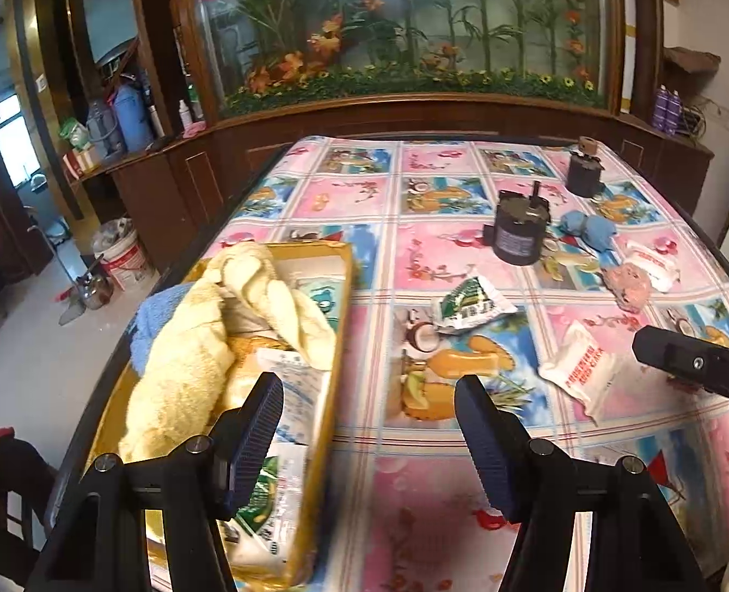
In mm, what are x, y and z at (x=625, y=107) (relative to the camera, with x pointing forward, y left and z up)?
(1059, -1262, 922)

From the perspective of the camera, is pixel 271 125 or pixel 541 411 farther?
pixel 271 125

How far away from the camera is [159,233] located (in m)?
1.509

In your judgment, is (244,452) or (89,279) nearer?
(244,452)

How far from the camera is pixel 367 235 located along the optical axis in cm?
40.6

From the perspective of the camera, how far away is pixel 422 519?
0.576 ft

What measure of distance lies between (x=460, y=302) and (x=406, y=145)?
0.476m

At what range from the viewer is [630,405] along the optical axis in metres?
0.201

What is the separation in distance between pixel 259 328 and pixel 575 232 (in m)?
0.380

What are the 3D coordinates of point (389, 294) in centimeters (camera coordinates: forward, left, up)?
(32.7, -2.4, 0.1)

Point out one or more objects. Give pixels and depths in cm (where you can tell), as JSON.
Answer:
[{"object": "yellow box", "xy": [337, 336]}, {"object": "table", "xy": [427, 570], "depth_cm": 14.9}, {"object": "aquarium", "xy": [405, 20], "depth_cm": 98.9}]

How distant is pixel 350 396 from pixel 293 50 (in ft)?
4.537

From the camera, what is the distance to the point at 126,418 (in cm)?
22.0

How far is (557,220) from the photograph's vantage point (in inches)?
15.62

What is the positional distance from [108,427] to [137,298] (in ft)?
5.862

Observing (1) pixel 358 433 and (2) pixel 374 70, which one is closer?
(1) pixel 358 433

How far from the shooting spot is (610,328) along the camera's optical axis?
0.260 m

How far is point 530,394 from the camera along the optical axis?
0.230 m
